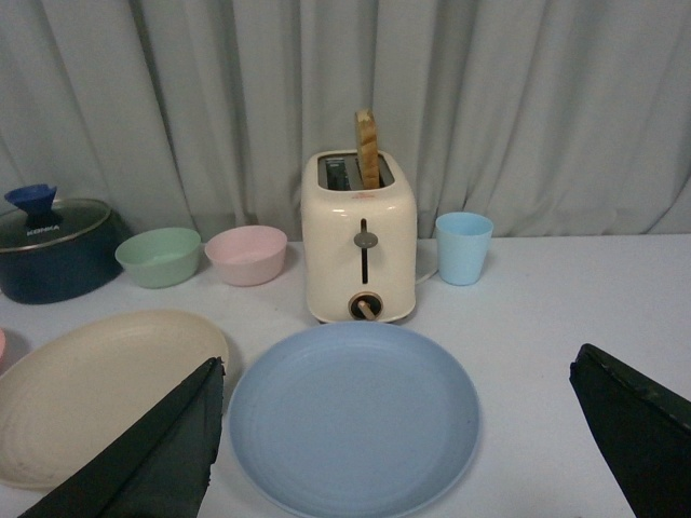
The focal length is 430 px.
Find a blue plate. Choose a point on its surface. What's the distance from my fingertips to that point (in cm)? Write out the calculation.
Where the fingertips would meet: at (379, 360), depth ≈ 10.0 cm
Blue plate: at (353, 420), depth ≈ 40.6 cm
Forward = object depth - fingertip depth = 40.6 - 10.0 = 30.6 cm
Right of the fingertips ≈ -0.1 cm
Down from the fingertips ≈ 12.5 cm
Total distance = sqrt(forward^2 + right^2 + down^2) = sqrt(30.6^2 + (-0.1)^2 + 12.5^2) = 33.1 cm
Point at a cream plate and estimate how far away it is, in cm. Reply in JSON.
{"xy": [72, 394], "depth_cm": 44.0}
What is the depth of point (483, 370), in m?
0.465
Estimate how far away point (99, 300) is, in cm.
60.2
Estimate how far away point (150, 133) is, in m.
0.618
